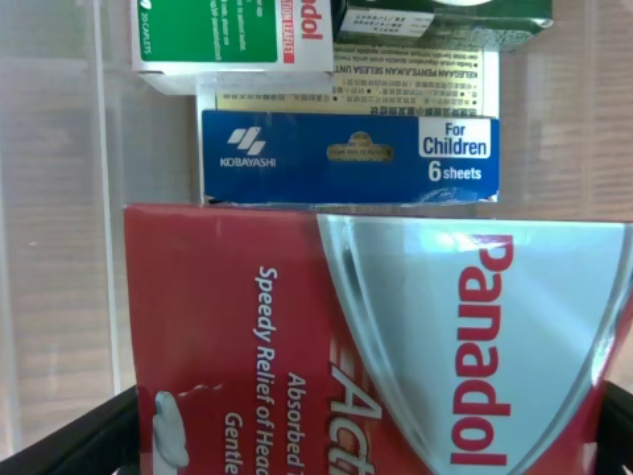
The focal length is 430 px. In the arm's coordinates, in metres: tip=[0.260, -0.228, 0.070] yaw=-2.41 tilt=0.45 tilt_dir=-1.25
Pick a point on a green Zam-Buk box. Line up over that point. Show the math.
Green Zam-Buk box: pixel (442, 24)
Where the gripper would land: (322, 311)
Error right in the picture ≈ 0.031 m
Error up in the picture ≈ 0.096 m
Picture right, in the arm's axes = (cos(yaw), sin(yaw)) = (cos(-2.41), sin(-2.41)) = (-0.744, -0.668)
Picture up, in the arm's axes = (-sin(yaw), cos(yaw)) = (0.668, -0.744)
Move = error right * picture right + error up * picture up = 0.031 * (-0.744, -0.668) + 0.096 * (0.668, -0.744) = (0.041, -0.092) m
New position = tip + move = (0.260, -0.228) + (0.041, -0.092) = (0.301, -0.320) m
Length of the move = sqrt(0.041^2 + (-0.092)^2) = 0.101 m
Lined up before moving (within 0.02 m)? 0.101 >= 0.02, so no
